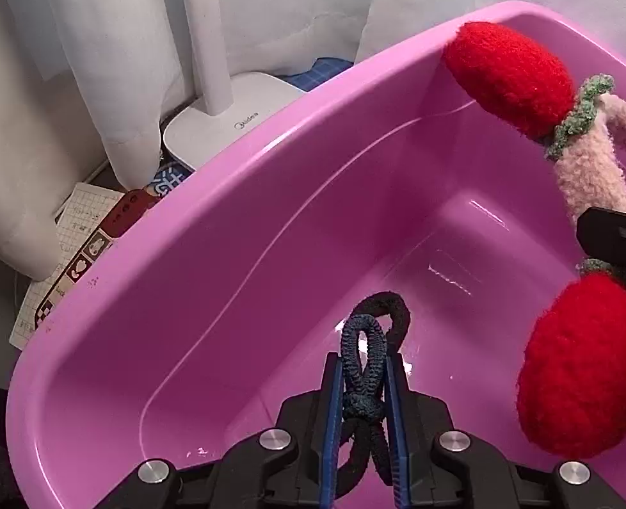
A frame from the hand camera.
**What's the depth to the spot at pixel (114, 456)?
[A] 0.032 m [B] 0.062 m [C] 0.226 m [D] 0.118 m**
D

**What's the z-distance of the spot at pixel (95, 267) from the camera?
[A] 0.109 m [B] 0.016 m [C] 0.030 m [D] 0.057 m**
A

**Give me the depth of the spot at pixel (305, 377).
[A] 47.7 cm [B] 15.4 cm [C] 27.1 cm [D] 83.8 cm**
C

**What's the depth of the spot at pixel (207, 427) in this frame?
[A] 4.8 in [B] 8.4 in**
B

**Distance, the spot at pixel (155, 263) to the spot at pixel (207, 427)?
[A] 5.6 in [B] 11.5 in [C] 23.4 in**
A

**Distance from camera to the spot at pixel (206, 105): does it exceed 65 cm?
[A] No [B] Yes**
A

